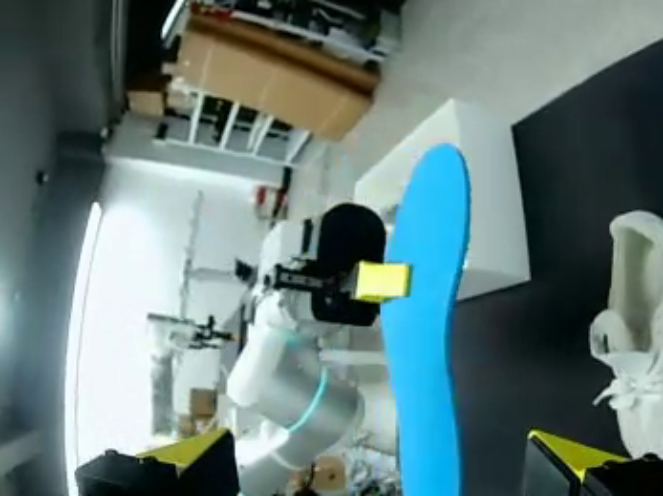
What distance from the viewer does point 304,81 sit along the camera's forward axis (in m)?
3.319

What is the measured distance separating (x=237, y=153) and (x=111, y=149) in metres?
1.755

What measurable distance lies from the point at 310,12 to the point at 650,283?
3599 mm

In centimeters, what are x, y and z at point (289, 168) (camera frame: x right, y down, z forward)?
(-60.1, -111.5, 561.0)

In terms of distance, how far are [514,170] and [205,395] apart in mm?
4215

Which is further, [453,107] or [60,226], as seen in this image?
[60,226]

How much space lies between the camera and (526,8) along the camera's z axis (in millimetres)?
1745

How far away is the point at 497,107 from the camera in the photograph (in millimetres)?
1887

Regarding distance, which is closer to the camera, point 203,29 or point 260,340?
point 260,340

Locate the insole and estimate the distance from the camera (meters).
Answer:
(423,332), 0.242 meters

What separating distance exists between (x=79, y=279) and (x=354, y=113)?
364.4cm

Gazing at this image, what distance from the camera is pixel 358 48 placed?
3.318m

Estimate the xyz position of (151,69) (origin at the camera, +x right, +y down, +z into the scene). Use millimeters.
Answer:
(-2273, -2254, 4360)

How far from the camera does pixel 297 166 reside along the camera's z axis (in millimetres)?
5476

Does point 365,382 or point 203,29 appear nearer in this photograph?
point 365,382

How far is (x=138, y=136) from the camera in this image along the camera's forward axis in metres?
4.910

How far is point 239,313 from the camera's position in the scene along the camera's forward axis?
2.929m

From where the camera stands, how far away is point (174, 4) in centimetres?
391.0
